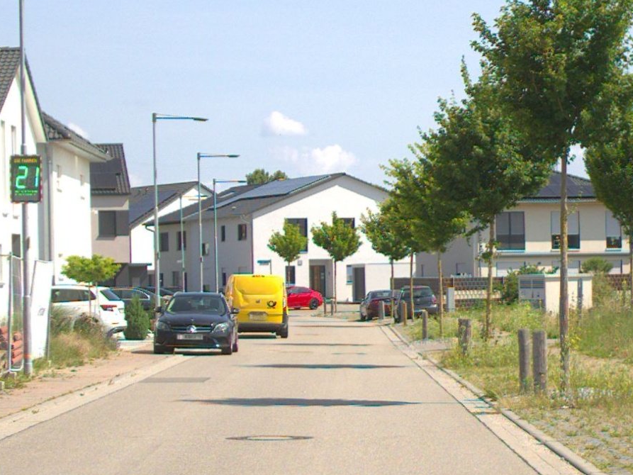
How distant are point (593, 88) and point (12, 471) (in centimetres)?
1311

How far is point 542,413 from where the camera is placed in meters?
27.1

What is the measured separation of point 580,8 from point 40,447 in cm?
1123

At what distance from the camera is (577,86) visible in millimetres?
30037

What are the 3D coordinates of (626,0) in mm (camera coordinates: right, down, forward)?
(3877, -2951, 30363)

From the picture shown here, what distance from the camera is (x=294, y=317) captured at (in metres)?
75.4

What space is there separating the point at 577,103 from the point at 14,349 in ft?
37.9

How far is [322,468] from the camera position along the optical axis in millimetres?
19309

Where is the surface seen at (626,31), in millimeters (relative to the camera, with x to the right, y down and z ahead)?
(3844, -2538, 30101)

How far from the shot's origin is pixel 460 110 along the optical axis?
152 feet

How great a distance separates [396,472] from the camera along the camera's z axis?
18.9m

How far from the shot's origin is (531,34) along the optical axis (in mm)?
30473

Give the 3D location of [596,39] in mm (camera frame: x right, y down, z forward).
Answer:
(3521, -2475, 30561)

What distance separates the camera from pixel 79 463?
65.3 feet

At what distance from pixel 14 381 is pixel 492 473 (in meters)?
16.7

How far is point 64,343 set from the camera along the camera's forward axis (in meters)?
44.1
